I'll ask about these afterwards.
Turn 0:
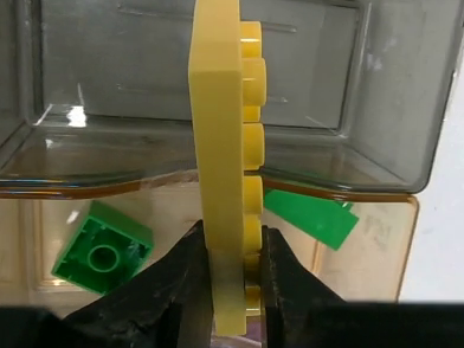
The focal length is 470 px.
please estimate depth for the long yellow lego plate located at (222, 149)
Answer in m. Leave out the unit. 0.098
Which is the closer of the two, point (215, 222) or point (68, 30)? point (215, 222)
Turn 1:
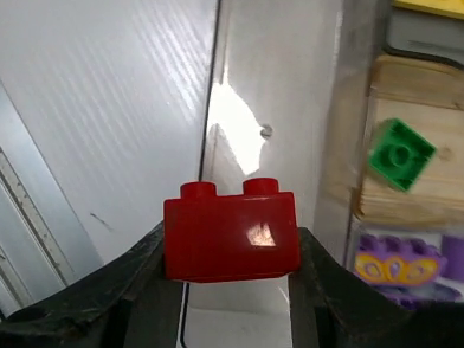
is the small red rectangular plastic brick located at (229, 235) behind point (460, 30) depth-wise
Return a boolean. false
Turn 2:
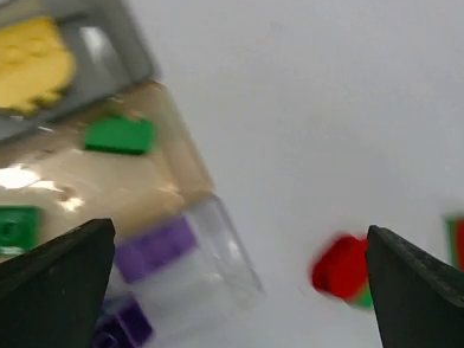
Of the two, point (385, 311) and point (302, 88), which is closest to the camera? point (385, 311)
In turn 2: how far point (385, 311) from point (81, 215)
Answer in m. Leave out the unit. 0.268
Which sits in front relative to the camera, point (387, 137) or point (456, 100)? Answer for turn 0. point (387, 137)
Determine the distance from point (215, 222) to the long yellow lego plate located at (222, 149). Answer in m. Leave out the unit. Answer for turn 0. 0.023
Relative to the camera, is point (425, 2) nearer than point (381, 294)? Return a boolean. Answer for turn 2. false
